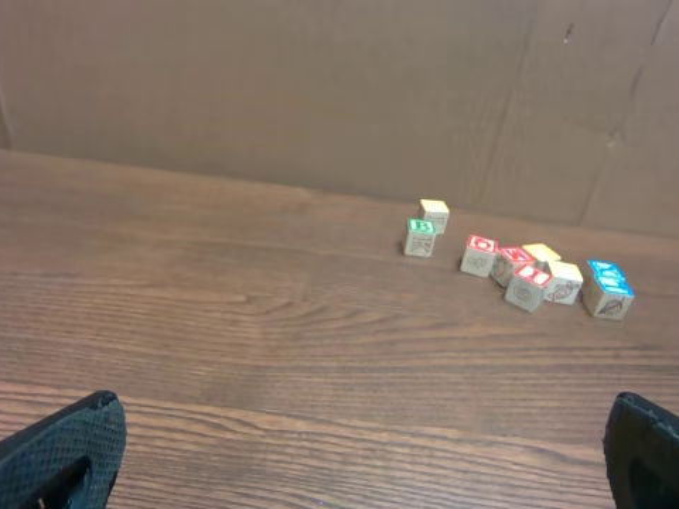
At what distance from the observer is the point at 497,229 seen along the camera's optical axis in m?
0.58

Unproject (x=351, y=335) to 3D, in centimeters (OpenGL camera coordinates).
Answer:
(1.0, -6.6, -37.1)

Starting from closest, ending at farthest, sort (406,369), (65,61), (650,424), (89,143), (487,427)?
(650,424)
(487,427)
(406,369)
(65,61)
(89,143)

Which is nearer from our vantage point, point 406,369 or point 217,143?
point 406,369

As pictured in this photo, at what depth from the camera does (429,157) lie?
23.39 inches

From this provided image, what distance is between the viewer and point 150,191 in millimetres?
555

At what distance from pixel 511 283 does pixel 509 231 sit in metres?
0.16

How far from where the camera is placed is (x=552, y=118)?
21.83 inches

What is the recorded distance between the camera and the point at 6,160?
1.923 ft

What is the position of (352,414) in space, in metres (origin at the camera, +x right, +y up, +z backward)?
(0.009, -0.106, -0.303)

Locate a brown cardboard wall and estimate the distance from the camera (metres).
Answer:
[330, 85], 0.560 metres

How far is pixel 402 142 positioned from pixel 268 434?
416 millimetres

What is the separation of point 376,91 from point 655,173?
0.38 metres

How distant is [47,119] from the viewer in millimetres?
615

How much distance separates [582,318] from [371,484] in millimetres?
279

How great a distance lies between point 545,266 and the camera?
1.470ft

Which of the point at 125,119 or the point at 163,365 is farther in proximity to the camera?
the point at 125,119

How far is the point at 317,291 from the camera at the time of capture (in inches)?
16.46
